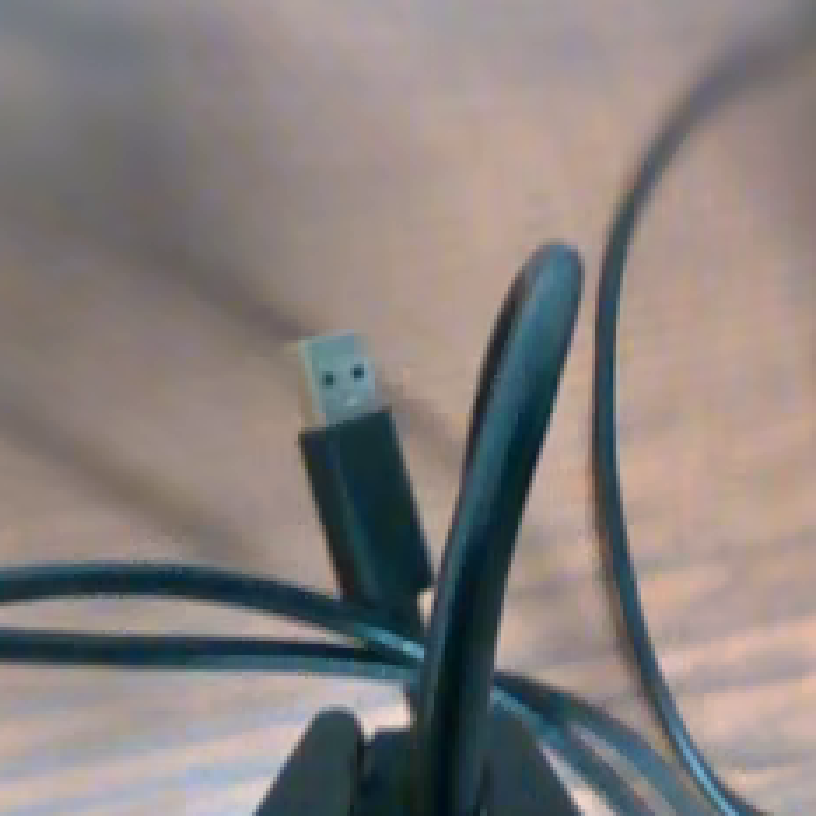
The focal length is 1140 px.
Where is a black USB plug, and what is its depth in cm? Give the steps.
Location: (351, 443)
Edge pixels: (321, 336), (397, 627)
Span in pixels = sqrt((397 - 321)**2 + (627 - 336)**2) = 301 px
Real span ~ 7.3 cm
Distance = focal length * real span / span in pixels = 1140 * 7.3 / 301 = 27.6 cm
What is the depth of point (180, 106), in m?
0.29
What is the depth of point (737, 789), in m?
0.28
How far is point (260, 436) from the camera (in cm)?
27.3
